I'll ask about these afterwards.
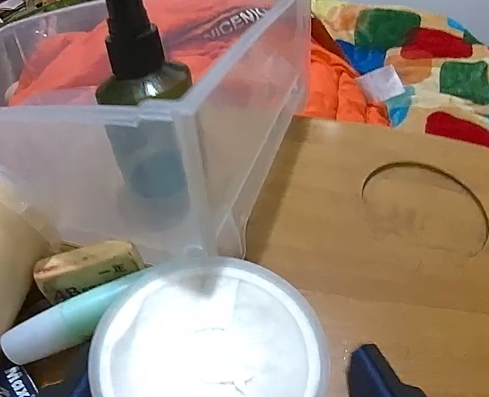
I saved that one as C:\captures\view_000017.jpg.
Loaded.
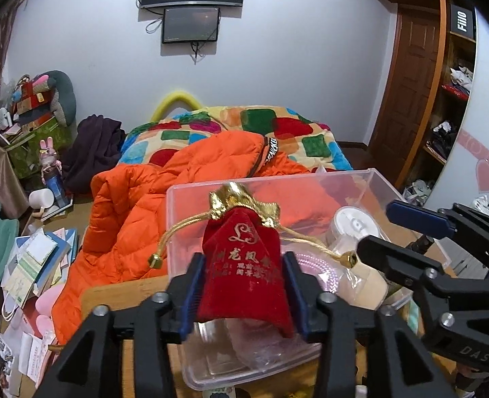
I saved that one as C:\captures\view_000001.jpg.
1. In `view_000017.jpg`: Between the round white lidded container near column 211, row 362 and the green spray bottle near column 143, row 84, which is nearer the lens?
The round white lidded container.
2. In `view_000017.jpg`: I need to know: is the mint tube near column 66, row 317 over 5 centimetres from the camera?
Yes.
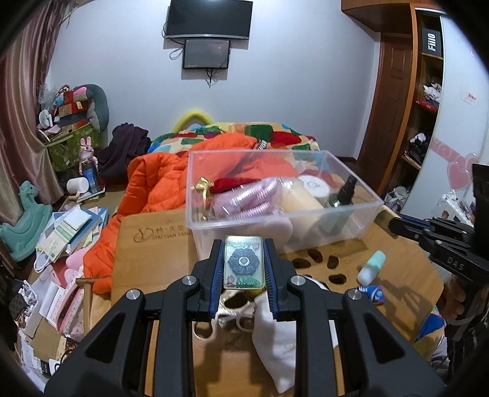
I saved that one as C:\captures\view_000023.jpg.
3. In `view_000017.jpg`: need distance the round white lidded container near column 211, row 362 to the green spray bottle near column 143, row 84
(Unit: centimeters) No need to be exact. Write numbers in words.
Ten centimetres.
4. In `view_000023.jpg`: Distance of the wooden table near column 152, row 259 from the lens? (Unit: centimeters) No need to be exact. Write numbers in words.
Twenty-one centimetres.
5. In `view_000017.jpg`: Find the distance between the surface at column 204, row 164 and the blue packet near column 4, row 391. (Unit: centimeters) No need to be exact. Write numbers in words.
Eleven centimetres.
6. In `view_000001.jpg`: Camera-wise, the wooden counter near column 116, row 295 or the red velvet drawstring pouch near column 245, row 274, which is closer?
The red velvet drawstring pouch.
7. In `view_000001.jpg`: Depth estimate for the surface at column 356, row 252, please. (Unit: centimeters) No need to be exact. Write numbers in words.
Eleven centimetres.
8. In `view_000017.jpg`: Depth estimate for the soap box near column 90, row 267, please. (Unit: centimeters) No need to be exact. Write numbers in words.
Twelve centimetres.
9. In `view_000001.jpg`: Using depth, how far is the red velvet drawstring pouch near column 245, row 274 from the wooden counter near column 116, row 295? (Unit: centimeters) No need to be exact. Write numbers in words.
Sixteen centimetres.
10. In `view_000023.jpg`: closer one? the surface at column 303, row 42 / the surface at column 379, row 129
The surface at column 303, row 42.
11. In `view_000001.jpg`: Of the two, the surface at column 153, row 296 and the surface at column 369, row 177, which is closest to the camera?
The surface at column 153, row 296.
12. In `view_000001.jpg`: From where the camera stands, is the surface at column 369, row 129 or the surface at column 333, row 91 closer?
The surface at column 333, row 91.
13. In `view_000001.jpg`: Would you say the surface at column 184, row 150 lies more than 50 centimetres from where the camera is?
No.
